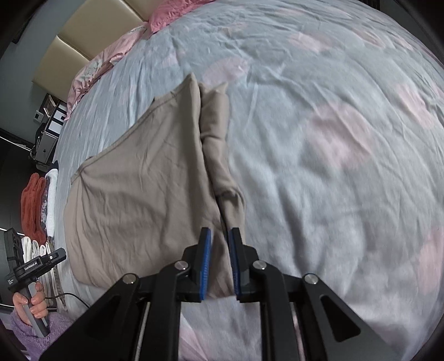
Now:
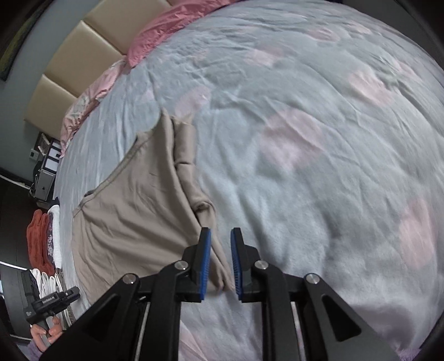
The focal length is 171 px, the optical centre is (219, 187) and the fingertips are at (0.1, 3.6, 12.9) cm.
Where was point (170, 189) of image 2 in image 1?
[190, 166]
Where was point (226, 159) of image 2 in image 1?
[265, 141]
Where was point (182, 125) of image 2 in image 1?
[214, 94]
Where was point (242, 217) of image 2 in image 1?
[279, 213]
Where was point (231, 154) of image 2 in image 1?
[273, 137]
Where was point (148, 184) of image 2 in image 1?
[162, 154]
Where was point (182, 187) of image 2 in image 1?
[206, 166]
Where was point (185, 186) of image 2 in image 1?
[211, 164]
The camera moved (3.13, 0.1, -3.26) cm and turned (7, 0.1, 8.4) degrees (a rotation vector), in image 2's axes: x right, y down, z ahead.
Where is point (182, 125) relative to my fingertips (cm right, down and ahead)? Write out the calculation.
Same point in image 1: (214, 94)
Lens distortion: large, but it mostly cancels out here
Without the rotation = (214, 94) rotated by (-7, -0.1, -8.4) degrees = (203, 121)
Shift in x = 203 - 182 = 21 px
Pixels from centre = 203 - 219 = -16 px
Depth = (focal length * move right - pixels from centre * move ahead) / shift = (171 * 3.13 - (-16) * (-3.26)) / 21 = (535.23 - 52.16) / 21 = 483.07 / 21 = 23.0 cm
Right of the camera ~ -5.4 cm
Down from the camera ~ -8.8 cm
Offset = (right, down, depth) - fingertips = (-5.4, -8.8, 23.0) - (0.1, 3.6, 12.9) = (-5.5, -12.4, 10.1) cm
Between the fingers? no
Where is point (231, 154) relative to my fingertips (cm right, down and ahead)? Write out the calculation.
Same point in image 1: (273, 137)
Lens distortion: small
Without the rotation = (273, 137) rotated by (-7, -0.1, -8.4) degrees = (265, 152)
Shift in x = 265 - 231 = 34 px
Pixels from centre = 265 - 219 = 46 px
Depth = (focal length * move right - pixels from centre * move ahead) / shift = (171 * 3.13 - 46 * (-3.26)) / 34 = (535.23 - (-149.96)) / 34 = 685.19 / 34 = 20.2 cm
Right of the camera = (x - centre x) * depth / focal length = (231 - 219) * 20.2 / 171 = 1.4 cm
Down from the camera = (y - centre y) * depth / focal length = (154 - 187) * 20.2 / 171 = -3.9 cm
Offset = (right, down, depth) - fingertips = (1.4, -3.9, 20.2) - (0.1, 3.6, 12.9) = (1.3, -7.5, 7.3) cm
Between the fingers? no
